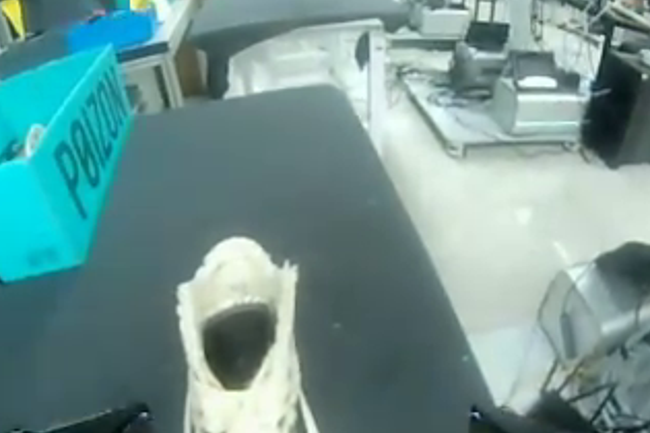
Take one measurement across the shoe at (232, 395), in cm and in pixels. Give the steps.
Physical span ≈ 7.7 cm
Opposite edges: (186, 403), (301, 385)
Span in the image = √((301 - 186)² + (403 - 385)²) = 116 px
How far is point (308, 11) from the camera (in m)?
1.25
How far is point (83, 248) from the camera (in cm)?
47.9
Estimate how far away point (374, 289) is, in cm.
41.9
